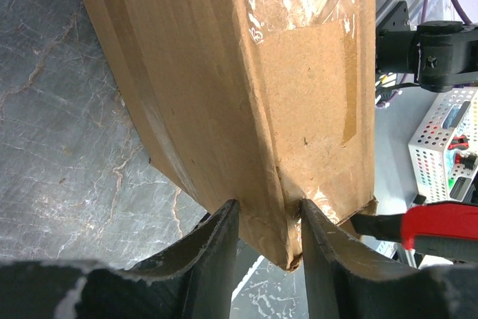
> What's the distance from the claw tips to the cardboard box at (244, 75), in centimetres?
6.8cm
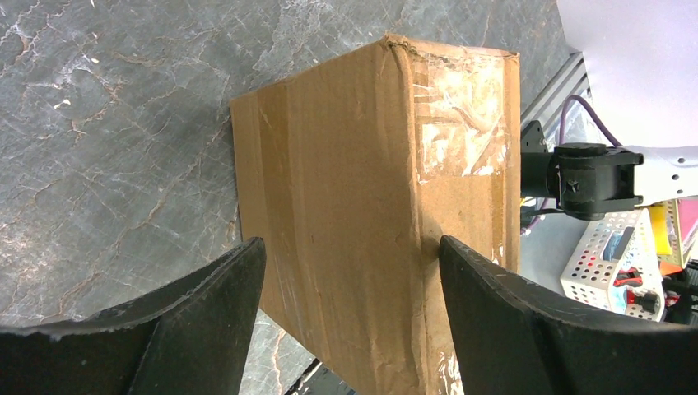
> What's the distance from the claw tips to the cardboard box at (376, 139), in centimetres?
4.4cm
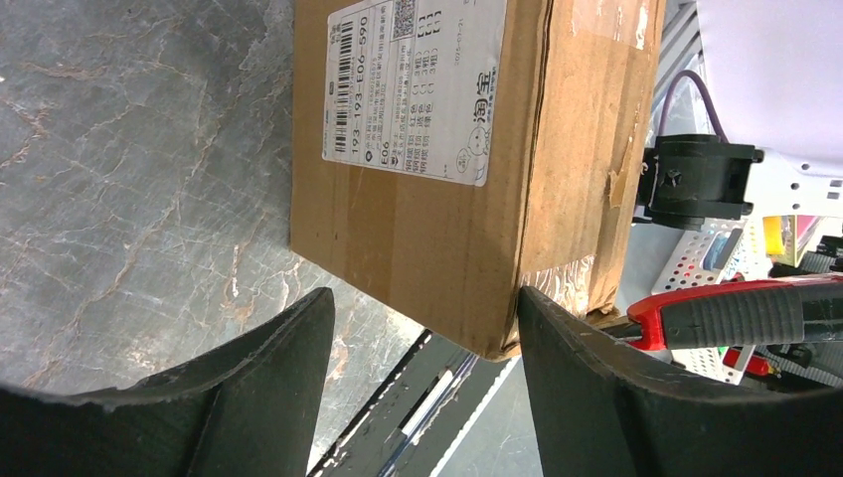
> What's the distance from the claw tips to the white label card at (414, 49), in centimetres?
9.2cm
